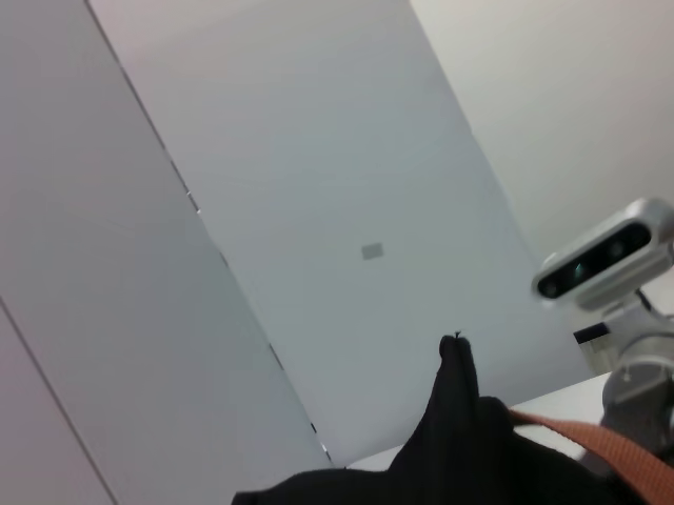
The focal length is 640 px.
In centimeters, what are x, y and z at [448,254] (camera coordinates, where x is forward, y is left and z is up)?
(91.7, -16.9, 0.2)

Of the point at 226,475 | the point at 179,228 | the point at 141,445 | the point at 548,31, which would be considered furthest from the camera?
the point at 548,31

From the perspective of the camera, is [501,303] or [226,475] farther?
[501,303]

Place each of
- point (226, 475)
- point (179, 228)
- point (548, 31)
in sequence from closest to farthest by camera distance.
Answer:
point (226, 475), point (179, 228), point (548, 31)

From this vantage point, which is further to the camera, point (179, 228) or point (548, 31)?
point (548, 31)

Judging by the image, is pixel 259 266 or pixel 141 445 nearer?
pixel 141 445

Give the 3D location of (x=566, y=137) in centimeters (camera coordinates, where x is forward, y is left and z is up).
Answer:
(142.8, -52.2, 26.2)

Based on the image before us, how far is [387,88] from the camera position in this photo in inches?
35.24

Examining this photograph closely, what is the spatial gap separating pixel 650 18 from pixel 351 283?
0.942 metres

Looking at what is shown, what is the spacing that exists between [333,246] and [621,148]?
0.827 m

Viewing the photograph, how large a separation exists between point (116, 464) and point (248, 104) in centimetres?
51.9

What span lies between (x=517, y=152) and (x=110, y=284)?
106.6cm

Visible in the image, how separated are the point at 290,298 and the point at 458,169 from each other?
30.3 centimetres

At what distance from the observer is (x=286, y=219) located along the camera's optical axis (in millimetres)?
921

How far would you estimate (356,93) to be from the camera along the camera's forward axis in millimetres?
896

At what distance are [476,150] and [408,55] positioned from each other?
6.43 inches

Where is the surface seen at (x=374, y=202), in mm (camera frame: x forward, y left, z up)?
(913, -64, 76)

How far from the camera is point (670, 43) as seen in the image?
1.345 meters

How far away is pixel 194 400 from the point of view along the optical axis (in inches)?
28.66

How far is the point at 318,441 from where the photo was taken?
959 mm

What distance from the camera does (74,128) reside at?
2.395 ft

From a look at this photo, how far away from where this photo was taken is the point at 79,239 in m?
0.660

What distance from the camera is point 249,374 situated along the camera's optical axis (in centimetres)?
86.3
